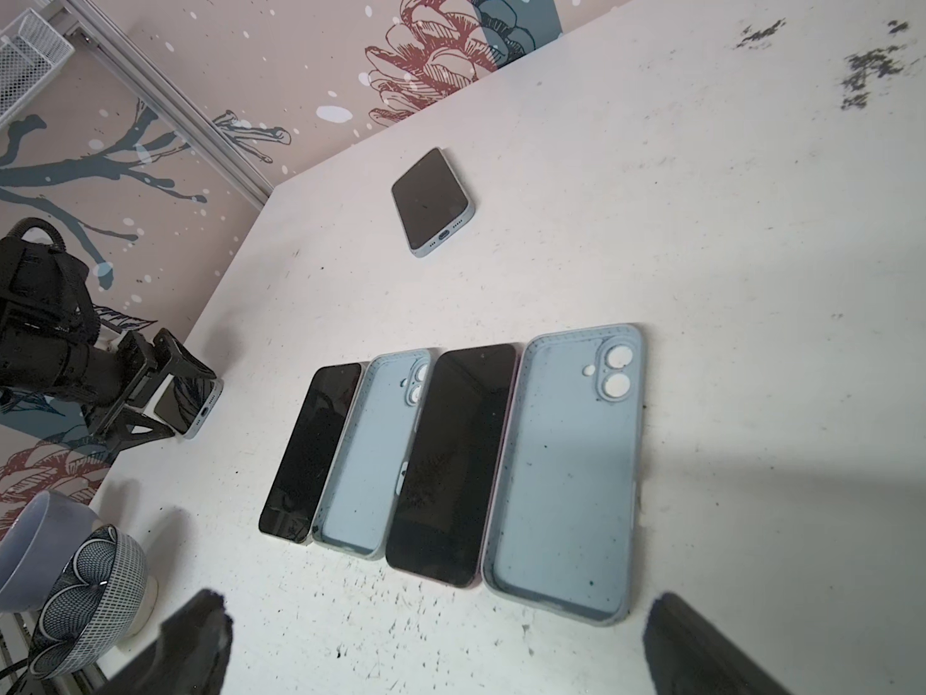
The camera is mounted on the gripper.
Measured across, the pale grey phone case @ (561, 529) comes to 77mm.
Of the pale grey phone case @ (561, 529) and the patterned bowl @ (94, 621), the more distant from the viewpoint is the patterned bowl.
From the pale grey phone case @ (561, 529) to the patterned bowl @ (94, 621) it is 375mm.
